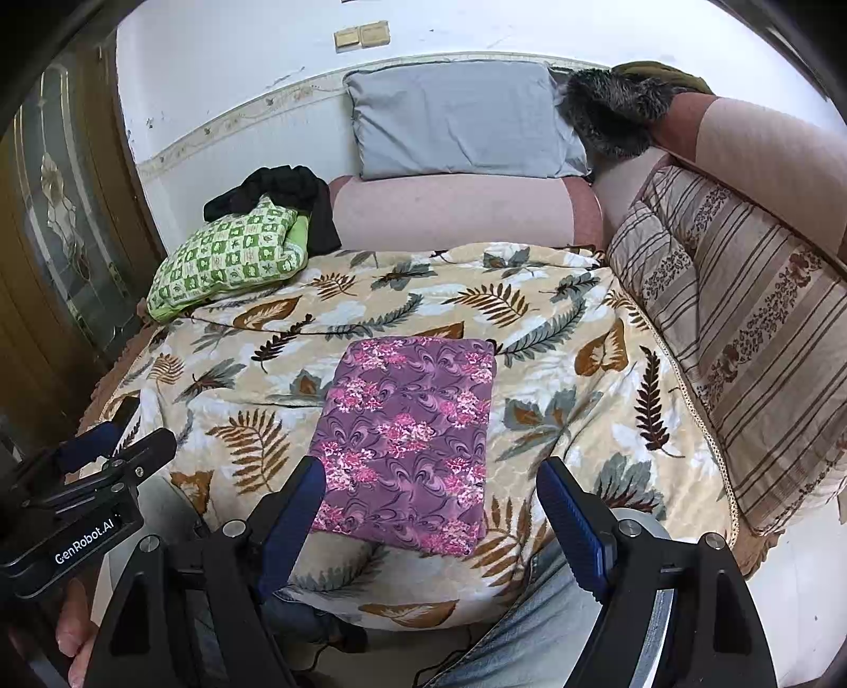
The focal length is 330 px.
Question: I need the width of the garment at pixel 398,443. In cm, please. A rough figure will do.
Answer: 21 cm.

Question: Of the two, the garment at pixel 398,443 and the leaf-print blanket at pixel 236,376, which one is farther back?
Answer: The leaf-print blanket.

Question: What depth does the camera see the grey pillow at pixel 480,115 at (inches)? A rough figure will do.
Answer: 26 in.

